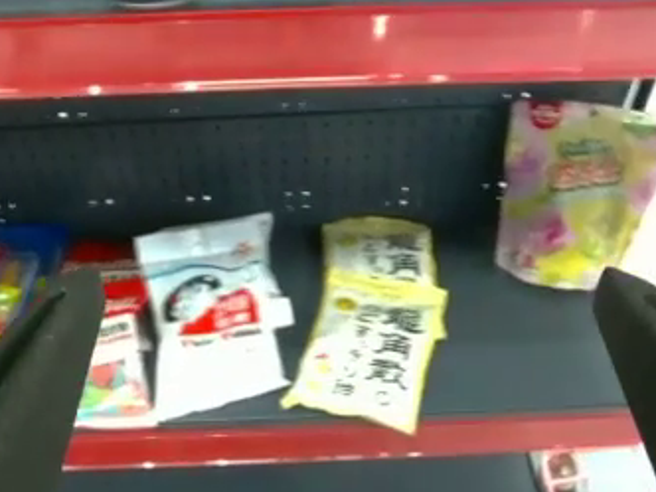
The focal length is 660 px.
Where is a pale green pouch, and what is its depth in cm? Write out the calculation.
Pixel: (579, 188)
Endpoints: (573, 290), (592, 103)
Apparent size = √((592 − 573)² + (290 − 103)²) = 188 px
True size ≈ 20.9 cm
Distance = focal length × true size ÷ apparent size = 660 × 20.9 ÷ 188 = 73.4 cm
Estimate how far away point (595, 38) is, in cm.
35.4
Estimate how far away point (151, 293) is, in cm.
72.4
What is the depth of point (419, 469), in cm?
106.6
